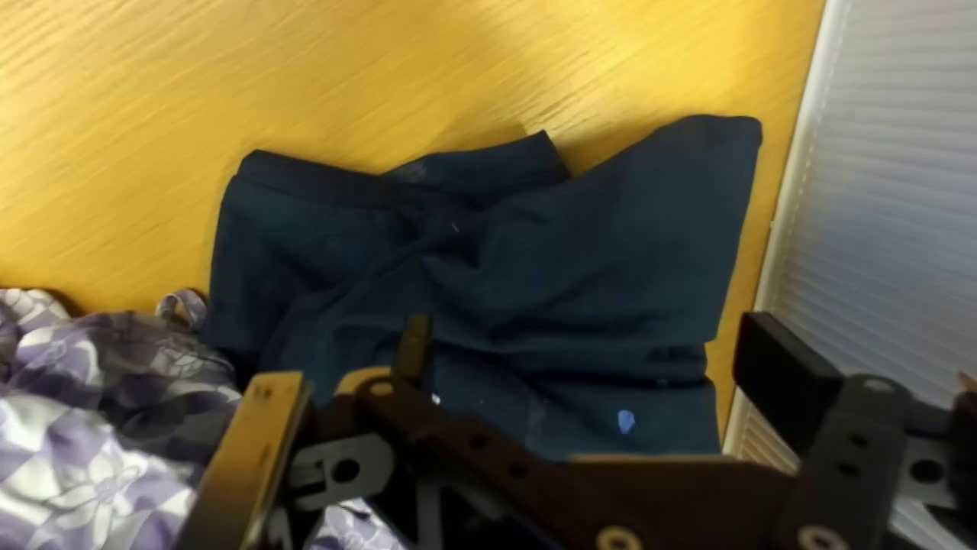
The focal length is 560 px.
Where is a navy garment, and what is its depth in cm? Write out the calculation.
Location: (489, 267)
Opposite edges: (209, 299), (729, 284)
Apparent span = sqrt((729 - 209)**2 + (299 - 284)**2) = 520 px
True span ~ 20.8 cm
Depth = focal length * true span / apparent span = 560 * 20.8 / 520 = 22.4 cm
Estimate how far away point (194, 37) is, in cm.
20.6
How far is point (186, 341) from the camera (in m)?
0.227
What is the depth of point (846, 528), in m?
0.071
